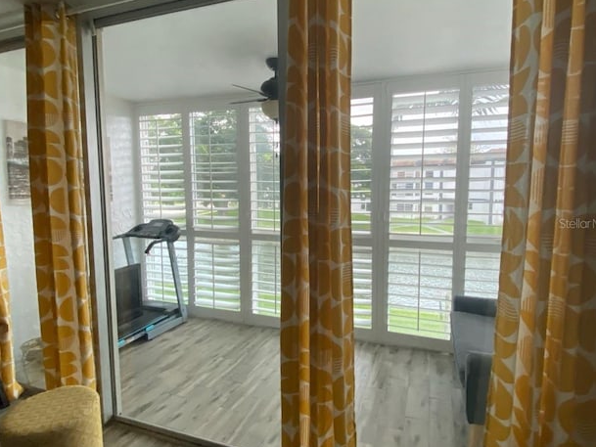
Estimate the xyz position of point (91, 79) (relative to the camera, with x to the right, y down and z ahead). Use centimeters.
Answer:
(-113, -78, 189)

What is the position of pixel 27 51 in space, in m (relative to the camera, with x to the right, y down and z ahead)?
(-1.36, -0.87, 1.75)

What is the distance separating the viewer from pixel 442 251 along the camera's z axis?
2796 millimetres

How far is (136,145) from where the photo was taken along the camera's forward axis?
3788mm

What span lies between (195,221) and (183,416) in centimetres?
201

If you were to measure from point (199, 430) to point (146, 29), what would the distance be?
2.37 metres

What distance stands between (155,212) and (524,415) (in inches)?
144

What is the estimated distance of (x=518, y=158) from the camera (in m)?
1.01

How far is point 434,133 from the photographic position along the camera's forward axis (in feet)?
8.83

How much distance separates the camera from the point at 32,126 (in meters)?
1.76

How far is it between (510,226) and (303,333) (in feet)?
2.66

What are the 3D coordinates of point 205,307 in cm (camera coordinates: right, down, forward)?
(-100, 91, 371)

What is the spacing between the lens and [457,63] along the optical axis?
8.11 feet

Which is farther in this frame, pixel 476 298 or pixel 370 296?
pixel 370 296

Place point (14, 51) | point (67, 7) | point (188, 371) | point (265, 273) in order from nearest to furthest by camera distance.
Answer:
point (67, 7), point (14, 51), point (188, 371), point (265, 273)

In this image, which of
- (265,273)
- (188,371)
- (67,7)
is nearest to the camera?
(67,7)

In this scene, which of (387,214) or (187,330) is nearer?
(387,214)

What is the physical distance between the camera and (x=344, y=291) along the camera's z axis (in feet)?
4.31

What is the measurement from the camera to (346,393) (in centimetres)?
134

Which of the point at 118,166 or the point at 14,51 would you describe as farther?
the point at 118,166

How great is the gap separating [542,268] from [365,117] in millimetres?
2200

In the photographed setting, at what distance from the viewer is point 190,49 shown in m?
2.32

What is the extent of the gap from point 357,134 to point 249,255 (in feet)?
5.16
